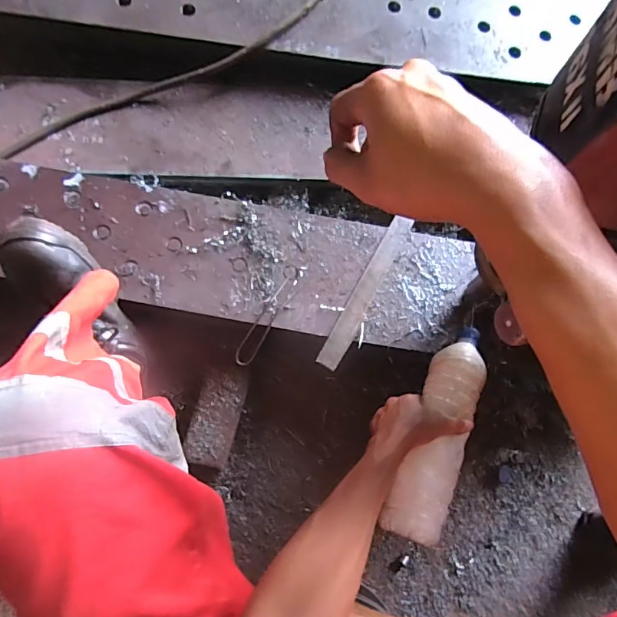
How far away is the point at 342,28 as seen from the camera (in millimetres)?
865

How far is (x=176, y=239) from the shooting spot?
728mm

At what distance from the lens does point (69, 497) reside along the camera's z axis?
0.825 feet

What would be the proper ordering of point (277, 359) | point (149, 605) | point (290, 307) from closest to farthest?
point (149, 605), point (290, 307), point (277, 359)

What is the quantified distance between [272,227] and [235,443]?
1.192 feet

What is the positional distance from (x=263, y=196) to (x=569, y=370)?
2.352 ft

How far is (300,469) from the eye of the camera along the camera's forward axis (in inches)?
29.98

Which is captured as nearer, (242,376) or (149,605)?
(149,605)

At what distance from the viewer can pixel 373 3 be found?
887 mm

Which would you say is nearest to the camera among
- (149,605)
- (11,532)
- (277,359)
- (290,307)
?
(11,532)

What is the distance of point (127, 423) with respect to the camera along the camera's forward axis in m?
0.29

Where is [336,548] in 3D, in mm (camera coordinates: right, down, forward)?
(25, 214, 377)

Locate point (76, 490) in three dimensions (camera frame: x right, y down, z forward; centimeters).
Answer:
(-13.2, 10.6, 25.3)

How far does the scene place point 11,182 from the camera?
0.74 m

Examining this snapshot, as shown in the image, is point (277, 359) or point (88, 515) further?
point (277, 359)

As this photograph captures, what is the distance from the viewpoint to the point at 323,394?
30.99 inches

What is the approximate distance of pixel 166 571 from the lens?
0.957 ft

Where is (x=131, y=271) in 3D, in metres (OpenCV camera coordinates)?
(-0.264, -0.048, 0.705)

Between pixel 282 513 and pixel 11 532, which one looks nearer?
pixel 11 532

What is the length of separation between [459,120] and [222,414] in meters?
0.61

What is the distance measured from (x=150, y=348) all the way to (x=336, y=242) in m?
0.36

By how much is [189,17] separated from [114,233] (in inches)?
16.15

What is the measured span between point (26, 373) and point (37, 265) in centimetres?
37.5
